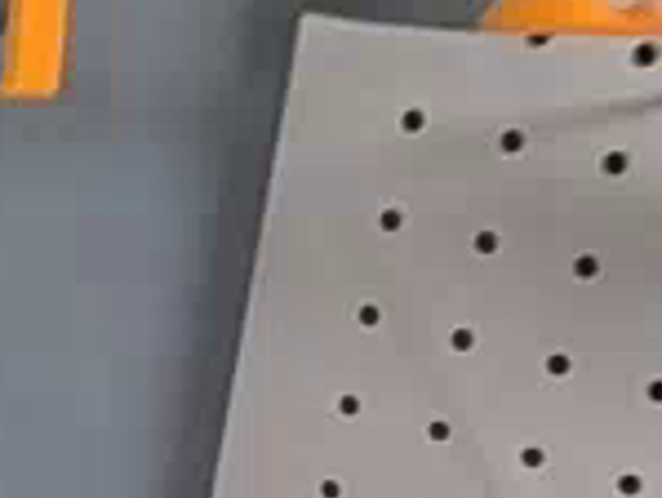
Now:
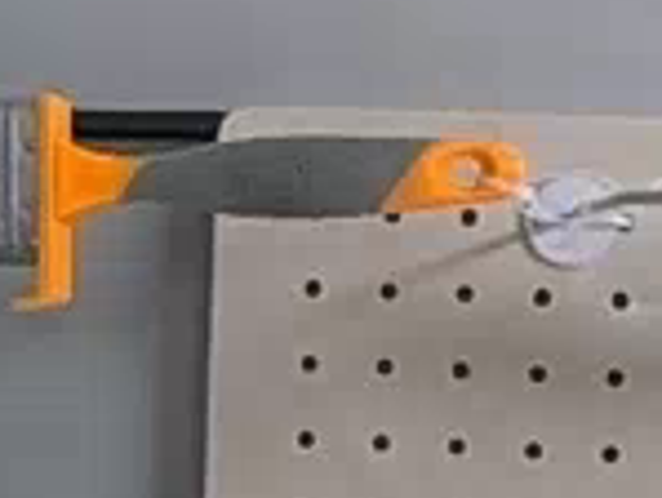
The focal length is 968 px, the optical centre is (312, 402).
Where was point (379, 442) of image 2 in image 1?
[460, 339]
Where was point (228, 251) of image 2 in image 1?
[312, 54]
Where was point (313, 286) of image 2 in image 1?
[413, 118]
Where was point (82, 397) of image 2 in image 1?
[128, 209]
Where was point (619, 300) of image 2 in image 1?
out of view
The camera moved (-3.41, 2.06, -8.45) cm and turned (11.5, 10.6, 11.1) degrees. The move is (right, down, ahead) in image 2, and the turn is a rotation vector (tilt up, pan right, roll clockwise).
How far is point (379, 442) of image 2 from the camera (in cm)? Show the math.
Same point in image 1: (460, 339)
Lens distortion: small
Corrected for the turn = (460, 339) rotated by (-11.5, -10.6, -11.1) degrees = (285, 523)
Shift in x = 285 - 379 = -94 px
Pixels from centre = 285 - 312 = -27 px
Depth = (focal length * move right - pixels from centre * move ahead) / shift = (968 * (-3.41) - (-27) * (-8.45)) / (-94) = (-3300.88 - 228.15) / (-94) = -3529.03 / (-94) = 37.5 cm
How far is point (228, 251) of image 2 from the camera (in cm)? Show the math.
Same point in image 1: (312, 54)
Lens distortion: small
Corrected for the turn = (312, 54) rotated by (-11.5, -10.6, -11.1) degrees = (88, 279)
Shift in x = 88 - 228 = -140 px
Pixels from centre = 88 - 312 = -224 px
Depth = (focal length * move right - pixels from centre * move ahead) / shift = (968 * (-3.41) - (-224) * (-8.45)) / (-140) = (-3300.88 - 1892.8) / (-140) = -5193.68 / (-140) = 37.1 cm
